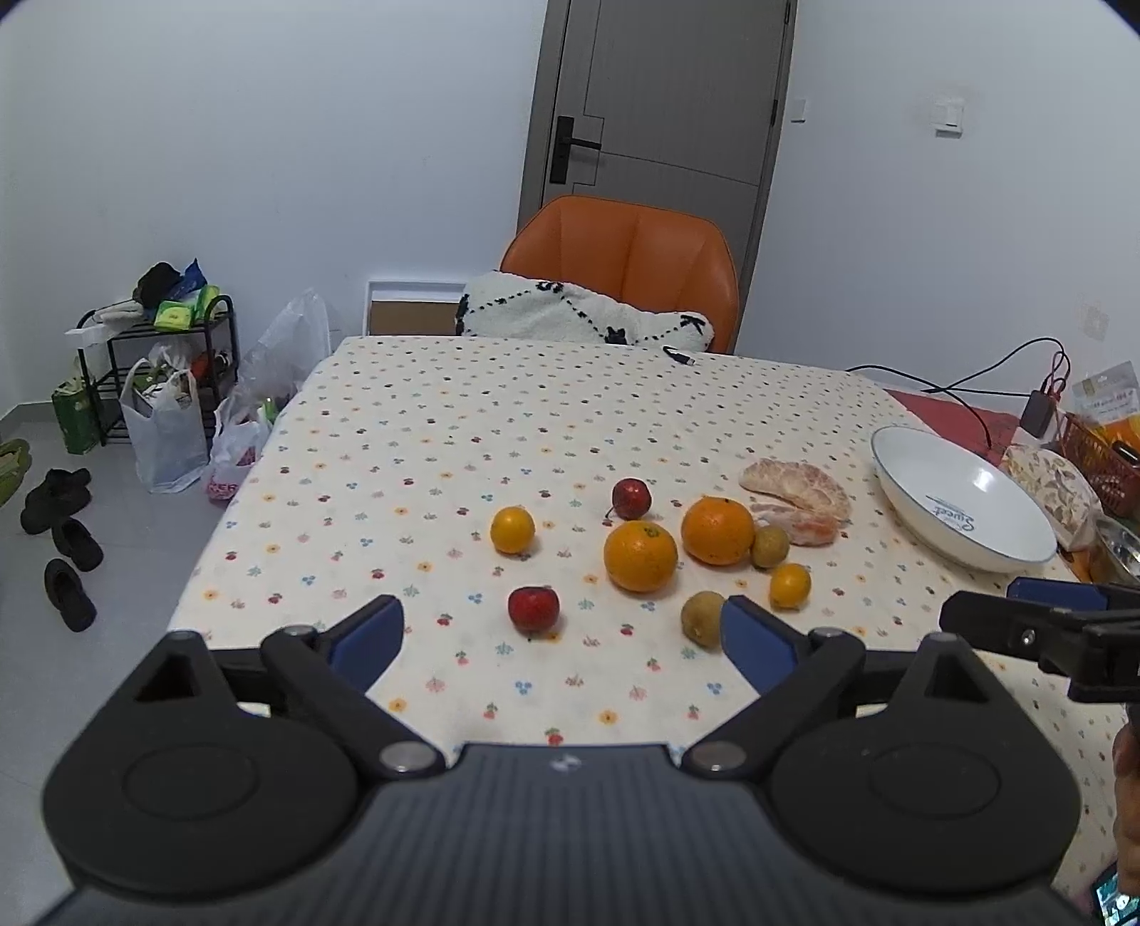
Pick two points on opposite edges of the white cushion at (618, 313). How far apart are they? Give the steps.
Real size: about 47.4 cm
Endpoints: (460, 302), (709, 320)
Size in the image = sqrt((709 - 460)^2 + (320 - 302)^2) = 250 px
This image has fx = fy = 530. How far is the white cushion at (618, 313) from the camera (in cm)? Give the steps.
Distance from the camera = focal length * real size / size in the image = 530 * 47.4 / 250 = 100.5 cm
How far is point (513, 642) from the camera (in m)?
0.24
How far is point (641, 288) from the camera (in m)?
1.04
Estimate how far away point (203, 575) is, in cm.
23.8
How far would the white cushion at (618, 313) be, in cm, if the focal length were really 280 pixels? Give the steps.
Distance from the camera = focal length * real size / size in the image = 280 * 47.4 / 250 = 53.1 cm
